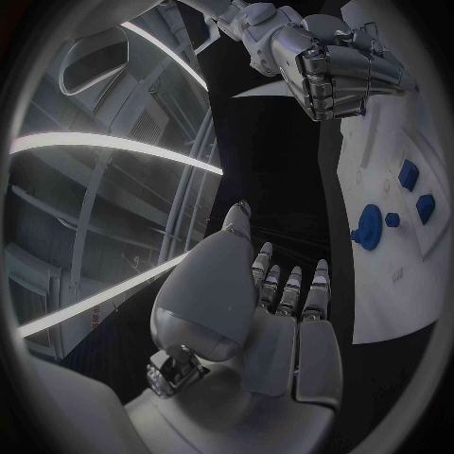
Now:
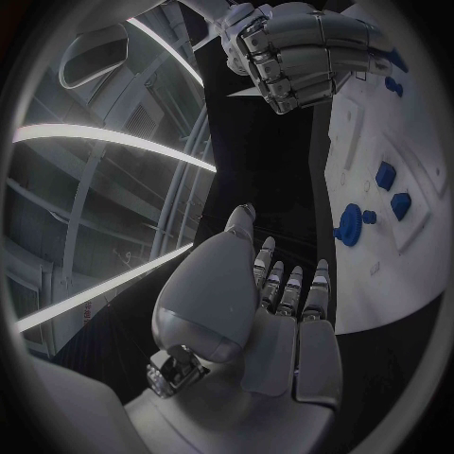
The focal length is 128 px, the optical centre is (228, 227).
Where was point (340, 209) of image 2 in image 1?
[356, 210]
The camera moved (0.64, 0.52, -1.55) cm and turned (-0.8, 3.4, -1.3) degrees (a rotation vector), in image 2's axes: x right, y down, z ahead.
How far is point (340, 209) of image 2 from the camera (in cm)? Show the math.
Same point in image 1: (356, 210)
Lens distortion: too large to triangulate
Depth by eye ≈ 18.1 cm
